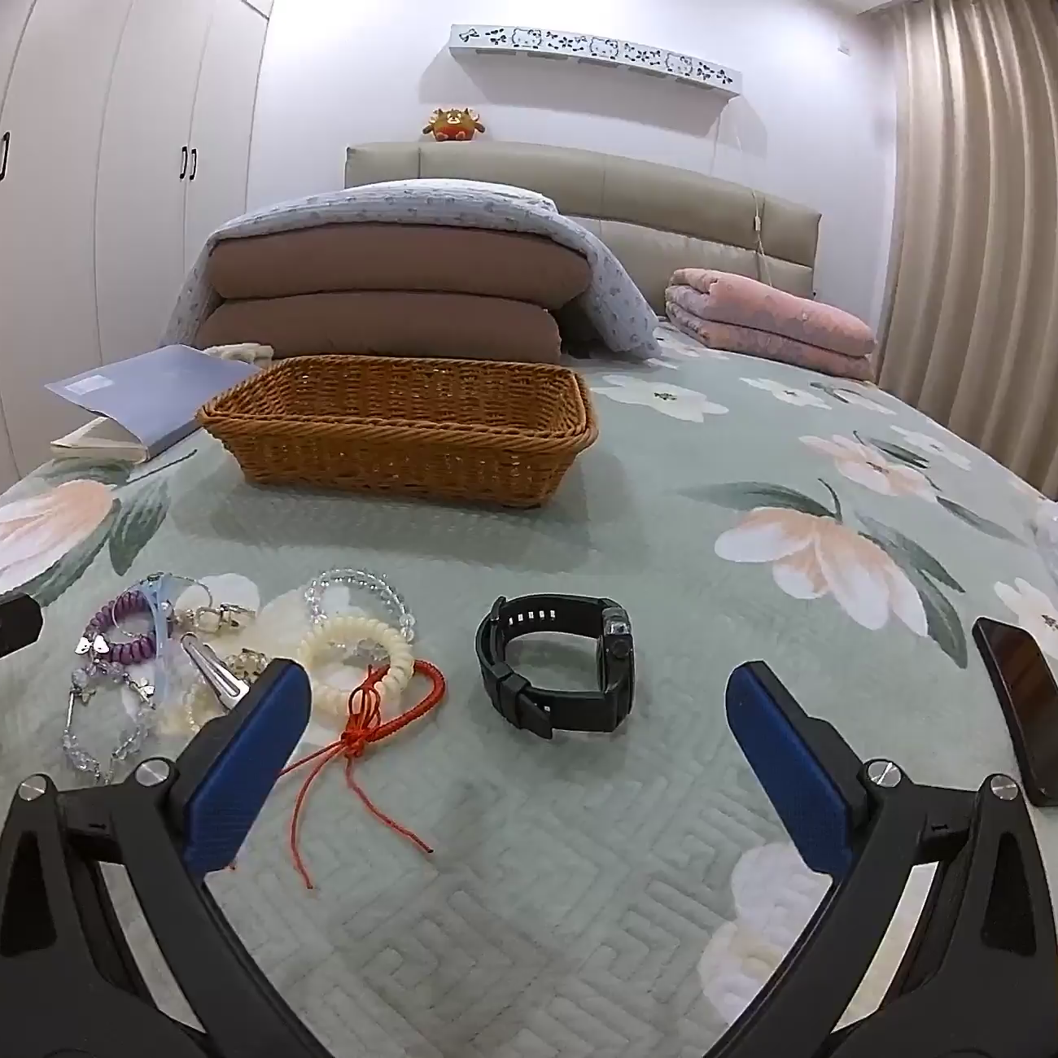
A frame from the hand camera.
(1) Can you tell how far the black watch is from the camera? In cm, please. Number only.
Solution: 17.8
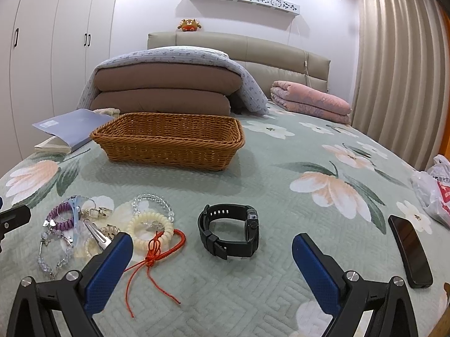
(2) Can you tell how far the brown wicker basket is from the camera? In cm, please. Number only.
Solution: 29.5
